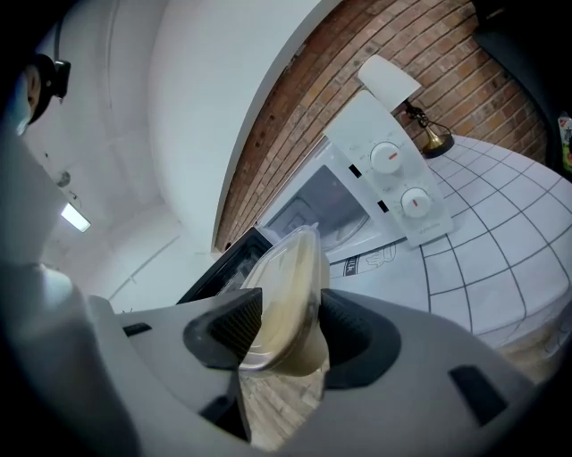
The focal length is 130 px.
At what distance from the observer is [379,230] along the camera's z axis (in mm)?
247

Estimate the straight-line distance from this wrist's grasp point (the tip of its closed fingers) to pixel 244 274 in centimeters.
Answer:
32.0

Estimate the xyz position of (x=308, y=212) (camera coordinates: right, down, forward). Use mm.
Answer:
(91, -55, 594)

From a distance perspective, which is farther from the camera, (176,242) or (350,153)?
(176,242)

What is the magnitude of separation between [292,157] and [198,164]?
2.639 ft

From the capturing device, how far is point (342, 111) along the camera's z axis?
13.2 centimetres

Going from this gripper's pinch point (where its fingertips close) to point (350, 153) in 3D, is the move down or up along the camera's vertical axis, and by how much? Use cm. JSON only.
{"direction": "up", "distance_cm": 15.1}

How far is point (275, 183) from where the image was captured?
0.869 meters

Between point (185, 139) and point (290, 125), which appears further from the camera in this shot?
point (185, 139)

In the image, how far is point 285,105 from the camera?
0.543 meters

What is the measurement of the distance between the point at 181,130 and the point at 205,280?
1.241 meters

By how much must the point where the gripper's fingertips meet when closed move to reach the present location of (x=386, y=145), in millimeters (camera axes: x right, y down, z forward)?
(122, -147, 18)

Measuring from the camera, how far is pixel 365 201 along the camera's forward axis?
0.220 metres

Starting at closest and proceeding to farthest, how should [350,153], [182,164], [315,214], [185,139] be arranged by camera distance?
[350,153], [315,214], [185,139], [182,164]

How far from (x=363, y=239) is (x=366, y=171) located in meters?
0.164

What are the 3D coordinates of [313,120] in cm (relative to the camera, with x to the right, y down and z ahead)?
(11.7, -49.1, 53.8)

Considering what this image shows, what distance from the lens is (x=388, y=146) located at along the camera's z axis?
0.122 m

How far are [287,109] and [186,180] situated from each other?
1270 millimetres

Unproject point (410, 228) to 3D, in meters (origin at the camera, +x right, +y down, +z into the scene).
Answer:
(0.195, 0.006, 0.173)

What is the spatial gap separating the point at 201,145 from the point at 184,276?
220.6 cm

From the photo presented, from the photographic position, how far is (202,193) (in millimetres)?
1166

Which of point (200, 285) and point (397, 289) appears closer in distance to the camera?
point (397, 289)

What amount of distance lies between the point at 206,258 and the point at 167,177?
152.6 cm

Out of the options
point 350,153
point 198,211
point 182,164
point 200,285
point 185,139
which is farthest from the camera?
point 198,211

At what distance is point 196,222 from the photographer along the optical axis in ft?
5.777

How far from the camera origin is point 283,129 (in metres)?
0.629

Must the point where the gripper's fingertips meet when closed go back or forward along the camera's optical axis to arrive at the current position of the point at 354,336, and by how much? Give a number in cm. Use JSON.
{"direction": "back", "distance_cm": 4.2}
